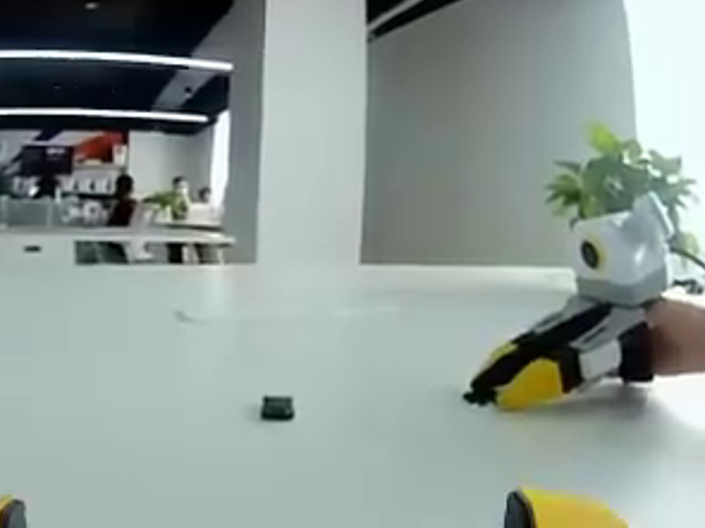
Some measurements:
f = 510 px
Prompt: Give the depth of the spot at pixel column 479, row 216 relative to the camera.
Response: 318.2cm

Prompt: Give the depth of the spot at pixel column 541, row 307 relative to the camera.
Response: 75.7cm

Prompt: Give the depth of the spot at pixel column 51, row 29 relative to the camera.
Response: 343.8cm

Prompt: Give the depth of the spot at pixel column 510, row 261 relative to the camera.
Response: 295.7cm

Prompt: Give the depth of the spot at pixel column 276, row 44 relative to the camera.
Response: 280.4cm

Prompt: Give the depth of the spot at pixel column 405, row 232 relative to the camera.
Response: 383.0cm

